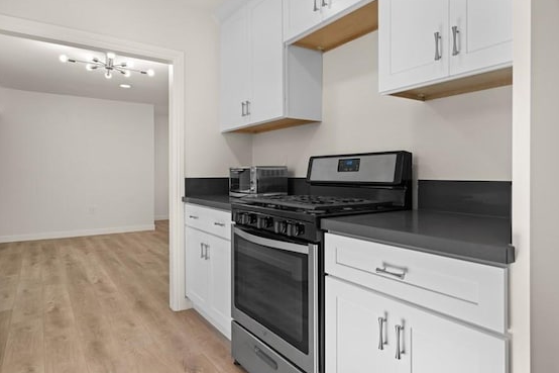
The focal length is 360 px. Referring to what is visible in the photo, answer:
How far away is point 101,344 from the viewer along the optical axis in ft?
7.81

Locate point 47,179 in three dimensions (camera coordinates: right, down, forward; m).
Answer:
(-3.97, -0.13, 6.33)

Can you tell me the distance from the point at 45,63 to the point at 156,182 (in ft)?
13.0

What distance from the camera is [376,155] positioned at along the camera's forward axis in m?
1.94

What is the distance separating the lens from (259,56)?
2.51 metres

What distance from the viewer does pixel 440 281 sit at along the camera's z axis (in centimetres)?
104

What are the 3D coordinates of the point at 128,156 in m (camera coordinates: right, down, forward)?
(-2.89, -0.59, 7.01)

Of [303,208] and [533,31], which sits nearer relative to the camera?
[533,31]

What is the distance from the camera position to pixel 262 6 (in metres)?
2.46

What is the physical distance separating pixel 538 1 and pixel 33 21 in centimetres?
274

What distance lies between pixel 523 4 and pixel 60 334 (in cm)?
305

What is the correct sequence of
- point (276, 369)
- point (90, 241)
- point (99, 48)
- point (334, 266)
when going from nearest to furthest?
point (334, 266) < point (276, 369) < point (99, 48) < point (90, 241)

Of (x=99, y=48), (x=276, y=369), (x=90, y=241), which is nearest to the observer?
(x=276, y=369)

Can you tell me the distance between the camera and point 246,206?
6.27 feet

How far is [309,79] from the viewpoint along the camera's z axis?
2407 mm

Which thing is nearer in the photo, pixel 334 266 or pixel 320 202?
pixel 334 266

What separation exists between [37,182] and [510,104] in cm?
697

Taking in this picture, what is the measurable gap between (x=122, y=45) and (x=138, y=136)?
186 inches

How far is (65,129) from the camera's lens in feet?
21.1

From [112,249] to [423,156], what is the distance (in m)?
4.89

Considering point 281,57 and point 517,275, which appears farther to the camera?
point 281,57

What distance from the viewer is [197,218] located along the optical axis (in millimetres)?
2698

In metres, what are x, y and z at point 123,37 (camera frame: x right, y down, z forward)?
(-1.14, -1.09, 2.66)
